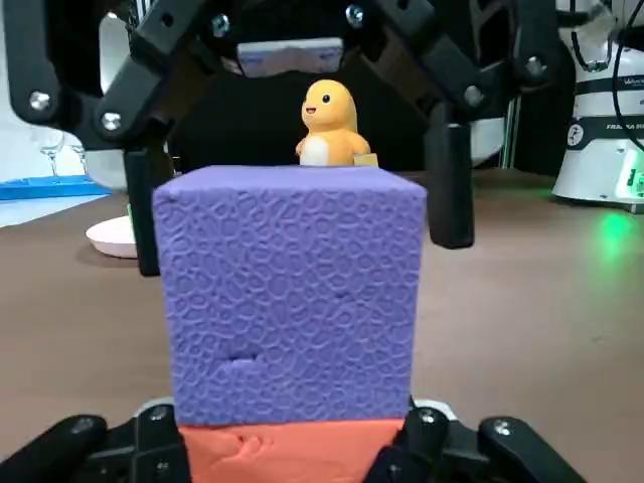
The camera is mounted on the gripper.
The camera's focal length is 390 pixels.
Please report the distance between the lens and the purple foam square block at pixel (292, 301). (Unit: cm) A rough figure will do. about 8 cm
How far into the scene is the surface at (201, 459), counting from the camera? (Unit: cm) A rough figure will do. about 9 cm
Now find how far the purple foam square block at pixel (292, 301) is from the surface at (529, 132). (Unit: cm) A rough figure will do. about 137 cm
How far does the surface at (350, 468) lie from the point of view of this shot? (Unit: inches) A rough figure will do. about 4 in
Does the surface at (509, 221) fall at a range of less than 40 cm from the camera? nope
